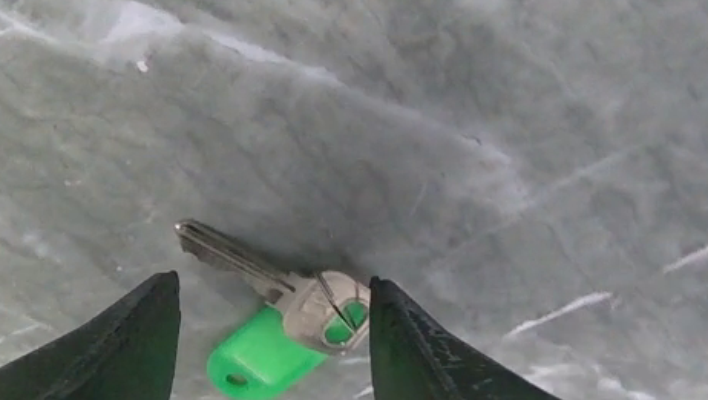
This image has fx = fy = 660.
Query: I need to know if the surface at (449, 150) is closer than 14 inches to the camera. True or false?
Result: true
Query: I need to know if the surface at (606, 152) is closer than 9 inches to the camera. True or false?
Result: true
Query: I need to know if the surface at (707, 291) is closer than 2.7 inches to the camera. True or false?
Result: false
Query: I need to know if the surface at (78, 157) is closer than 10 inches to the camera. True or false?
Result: true
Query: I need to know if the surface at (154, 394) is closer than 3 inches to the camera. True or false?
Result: false
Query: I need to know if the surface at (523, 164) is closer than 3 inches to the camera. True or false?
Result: false
